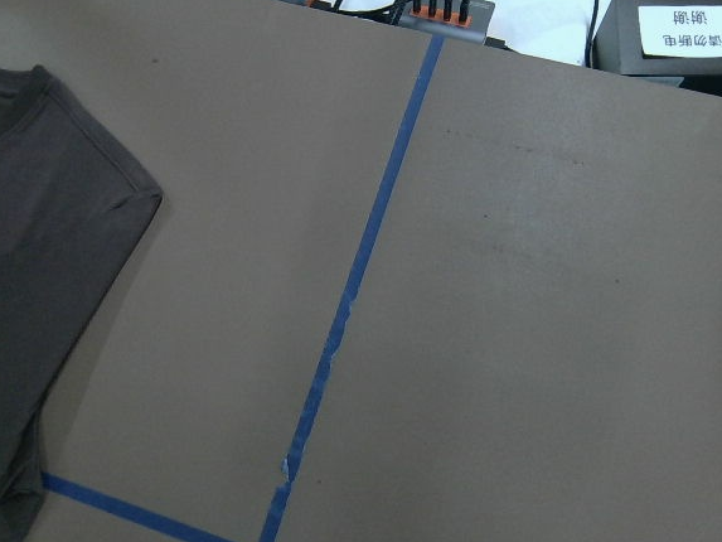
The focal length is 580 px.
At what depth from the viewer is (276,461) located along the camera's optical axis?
389 mm

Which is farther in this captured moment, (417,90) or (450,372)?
(417,90)

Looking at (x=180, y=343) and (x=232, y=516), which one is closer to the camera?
(x=232, y=516)

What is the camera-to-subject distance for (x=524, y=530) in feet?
1.194

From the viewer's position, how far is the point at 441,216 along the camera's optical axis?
42.2 centimetres

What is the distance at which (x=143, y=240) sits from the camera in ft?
1.442

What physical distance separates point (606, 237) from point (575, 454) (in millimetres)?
150

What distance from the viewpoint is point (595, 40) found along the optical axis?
54.1 centimetres

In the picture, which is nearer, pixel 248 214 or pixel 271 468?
pixel 271 468

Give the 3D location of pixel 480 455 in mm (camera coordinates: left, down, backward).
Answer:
(-78, 120, -378)

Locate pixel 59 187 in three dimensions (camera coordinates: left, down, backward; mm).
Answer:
(234, -65, -457)

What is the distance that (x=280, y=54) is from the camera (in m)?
0.469

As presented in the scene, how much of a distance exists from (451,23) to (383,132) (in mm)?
174

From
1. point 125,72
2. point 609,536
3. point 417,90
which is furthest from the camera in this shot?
point 125,72

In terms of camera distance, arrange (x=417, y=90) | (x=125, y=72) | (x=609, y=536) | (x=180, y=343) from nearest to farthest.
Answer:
1. (x=609, y=536)
2. (x=180, y=343)
3. (x=417, y=90)
4. (x=125, y=72)

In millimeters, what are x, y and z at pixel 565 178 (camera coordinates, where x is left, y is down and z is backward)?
(-149, -68, -421)

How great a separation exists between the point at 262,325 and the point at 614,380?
0.241m

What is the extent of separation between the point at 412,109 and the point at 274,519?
0.309m

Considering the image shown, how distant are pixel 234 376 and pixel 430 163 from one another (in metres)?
0.209

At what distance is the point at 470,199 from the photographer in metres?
0.423

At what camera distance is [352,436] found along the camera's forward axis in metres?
0.388

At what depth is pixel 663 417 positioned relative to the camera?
374 mm

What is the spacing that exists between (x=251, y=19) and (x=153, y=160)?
14.3cm
